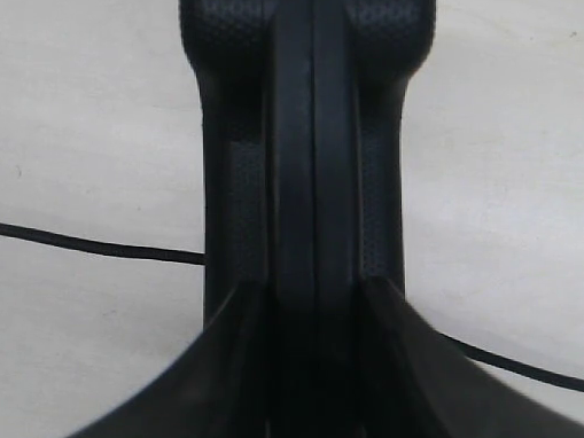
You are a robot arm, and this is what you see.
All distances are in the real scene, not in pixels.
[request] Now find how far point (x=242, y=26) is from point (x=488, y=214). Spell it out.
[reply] twenty-five centimetres
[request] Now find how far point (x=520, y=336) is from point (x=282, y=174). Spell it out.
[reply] twenty-seven centimetres
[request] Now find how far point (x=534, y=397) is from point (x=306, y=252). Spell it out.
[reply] twenty-eight centimetres
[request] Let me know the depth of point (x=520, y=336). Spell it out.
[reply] thirty-three centimetres
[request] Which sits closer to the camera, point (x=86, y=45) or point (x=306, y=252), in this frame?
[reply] point (x=306, y=252)
